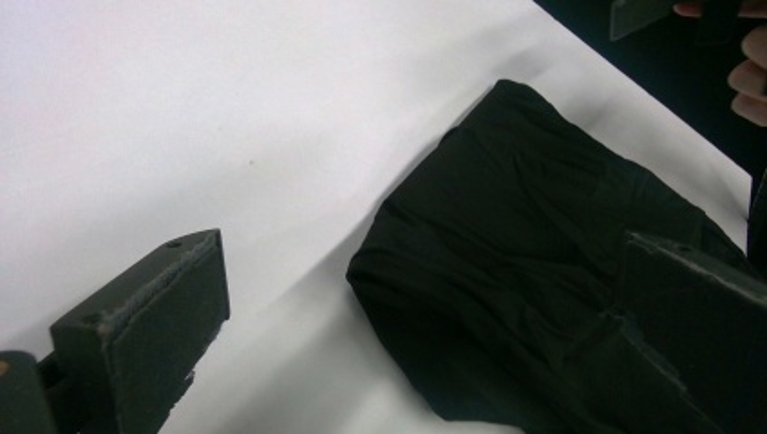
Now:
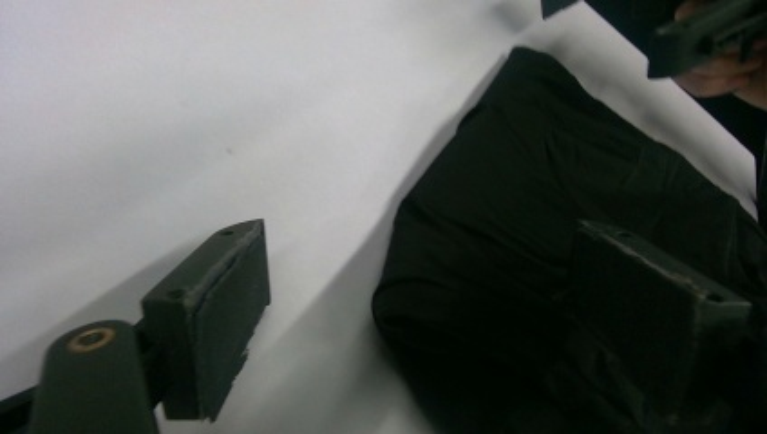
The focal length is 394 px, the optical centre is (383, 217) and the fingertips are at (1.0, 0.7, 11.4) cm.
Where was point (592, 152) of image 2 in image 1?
[561, 167]
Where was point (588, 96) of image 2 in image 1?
[562, 120]
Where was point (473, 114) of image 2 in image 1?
[448, 134]
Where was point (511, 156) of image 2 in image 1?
[483, 169]
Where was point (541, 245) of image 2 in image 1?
[502, 240]
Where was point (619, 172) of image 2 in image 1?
[585, 185]
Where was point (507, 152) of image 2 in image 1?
[480, 166]
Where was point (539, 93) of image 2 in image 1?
[512, 117]
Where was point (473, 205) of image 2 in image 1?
[443, 206]
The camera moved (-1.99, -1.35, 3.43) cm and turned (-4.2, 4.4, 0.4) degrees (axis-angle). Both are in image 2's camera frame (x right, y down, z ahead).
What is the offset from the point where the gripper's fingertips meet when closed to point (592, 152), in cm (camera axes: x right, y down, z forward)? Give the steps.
In image 1: (561, 167)
Lens distortion: small
Without the rotation = (561, 167) rotated by (4.2, -4.4, -0.4) degrees = (527, 138)
Disparity in x = 527 - 592 = -65 px
Pixels from centre = 527 - 383 = 144 px
Depth = (focal length * move right - pixels from centre * move ahead) / disparity = (394 * (-1.99) - 144 * 3.43) / (-65) = (-784.06 - 493.92) / (-65) = -1277.98 / (-65) = 19.7 cm
Right of the camera = (x - centre x) * depth / focal length = (592 - 383) * 19.7 / 394 = 10.5 cm
Down from the camera = (y - centre y) * depth / focal length = (152 - 217) * 19.7 / 394 = -3.2 cm
From the fingertips = (right, down, depth) - fingertips = (10.5, -3.2, 19.7) - (1.0, 0.7, 11.4) = (9.5, -3.9, 8.3) cm
Between the fingers? no
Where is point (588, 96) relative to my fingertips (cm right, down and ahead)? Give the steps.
In image 1: (562, 120)
Lens distortion: small
Without the rotation = (562, 120) rotated by (4.2, -4.4, -0.4) degrees = (529, 91)
Disparity in x = 529 - 588 = -59 px
Pixels from centre = 529 - 383 = 146 px
Depth = (focal length * move right - pixels from centre * move ahead) / disparity = (394 * (-1.99) - 146 * 3.43) / (-59) = (-784.06 - 500.78) / (-59) = -1284.84 / (-59) = 21.8 cm
Right of the camera = (x - centre x) * depth / focal length = (588 - 383) * 21.8 / 394 = 11.3 cm
Down from the camera = (y - centre y) * depth / focal length = (96 - 217) * 21.8 / 394 = -6.7 cm
From the fingertips = (right, down, depth) - fingertips = (11.3, -6.7, 21.8) - (1.0, 0.7, 11.4) = (10.3, -7.4, 10.4) cm
Between the fingers? no
